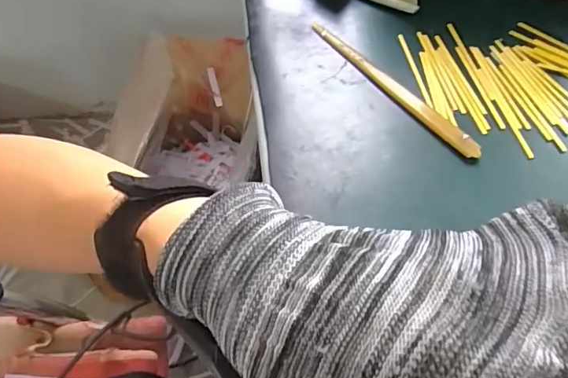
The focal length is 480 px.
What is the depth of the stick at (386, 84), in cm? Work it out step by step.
Edge pixels: (312, 26), (480, 158)
True span ≈ 19.5 cm
Apparent span = √((480 − 312)² + (158 − 26)²) = 214 px
Distance from the camera = focal length × true span / apparent span = 480 × 19.5 / 214 = 43.7 cm
